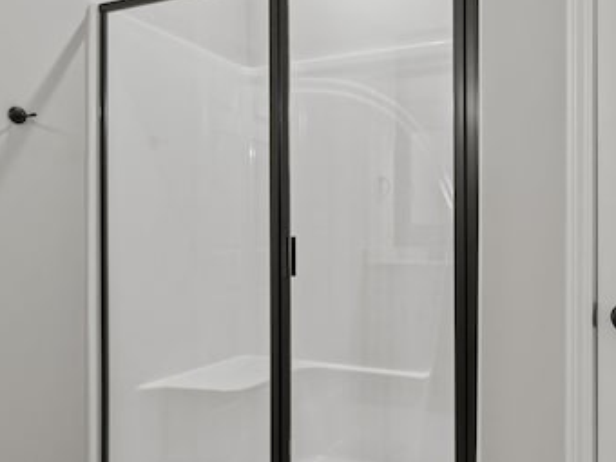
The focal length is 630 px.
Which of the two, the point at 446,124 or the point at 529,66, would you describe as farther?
the point at 446,124

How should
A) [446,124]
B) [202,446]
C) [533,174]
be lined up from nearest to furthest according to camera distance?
[533,174] → [446,124] → [202,446]

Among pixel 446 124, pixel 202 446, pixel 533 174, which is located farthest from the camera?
pixel 202 446

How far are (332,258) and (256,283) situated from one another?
0.26 meters

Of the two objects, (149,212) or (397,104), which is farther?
(149,212)

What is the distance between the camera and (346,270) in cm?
206

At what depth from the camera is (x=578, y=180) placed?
129 cm

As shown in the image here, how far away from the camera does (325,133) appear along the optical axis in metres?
2.00

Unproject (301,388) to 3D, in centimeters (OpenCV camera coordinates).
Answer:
(-1, 50, 202)

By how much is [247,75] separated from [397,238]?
0.73 m

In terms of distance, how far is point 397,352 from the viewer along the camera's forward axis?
205cm

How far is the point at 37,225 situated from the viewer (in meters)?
2.24

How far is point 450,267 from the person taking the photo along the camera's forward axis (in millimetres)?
1826

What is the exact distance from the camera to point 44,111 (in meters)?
2.26

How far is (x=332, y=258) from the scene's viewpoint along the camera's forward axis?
2.05 m

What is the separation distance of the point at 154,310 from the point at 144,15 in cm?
104

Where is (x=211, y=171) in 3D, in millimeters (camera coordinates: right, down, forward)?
(-317, -202, 2197)

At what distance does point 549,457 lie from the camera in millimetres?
1338

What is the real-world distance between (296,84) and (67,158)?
88 cm

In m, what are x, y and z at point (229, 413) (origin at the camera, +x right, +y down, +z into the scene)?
(-0.25, 0.61, 2.17)

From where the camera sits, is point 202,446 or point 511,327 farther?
point 202,446

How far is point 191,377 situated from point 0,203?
2.70 ft

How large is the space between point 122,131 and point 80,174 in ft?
0.70
